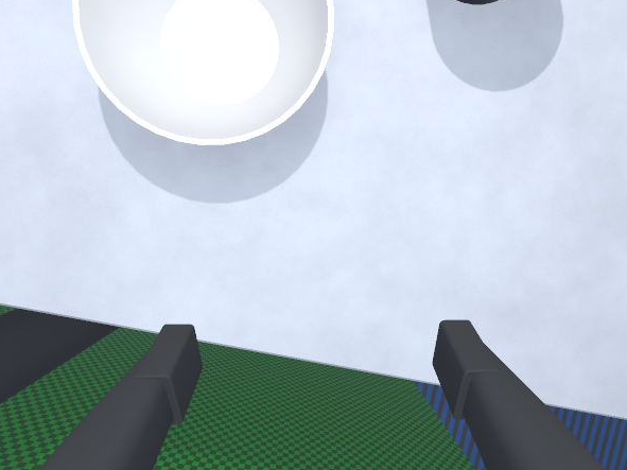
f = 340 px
Give the depth of the bowl at (205,51) relative to the camera.
a) 208 millimeters b) 130 millimeters
Answer:
a) 208 millimeters
Distance between the point at (434,235) and the bowl at (205,51) please
a) 1004 millimeters b) 324 millimeters c) 570 millimeters d) 184 millimeters
Answer:
d) 184 millimeters
Under 500 millimeters from the camera, the point at (204,323)?
a) No b) Yes
Answer:
b) Yes
